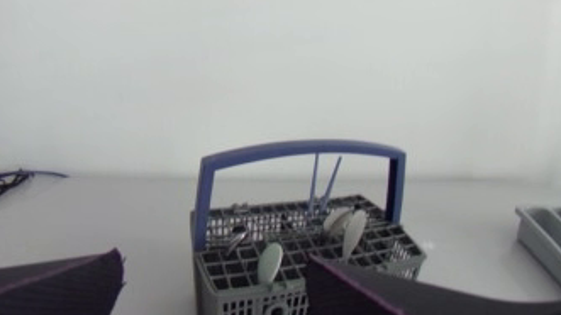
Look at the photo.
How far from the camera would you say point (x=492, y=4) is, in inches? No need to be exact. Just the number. 30
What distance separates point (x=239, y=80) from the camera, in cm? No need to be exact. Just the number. 74
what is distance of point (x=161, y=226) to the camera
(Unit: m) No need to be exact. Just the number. 0.60
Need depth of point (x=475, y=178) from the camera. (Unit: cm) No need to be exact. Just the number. 90
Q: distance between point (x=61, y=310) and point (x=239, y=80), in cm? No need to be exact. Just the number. 70
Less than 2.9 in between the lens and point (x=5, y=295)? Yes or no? yes
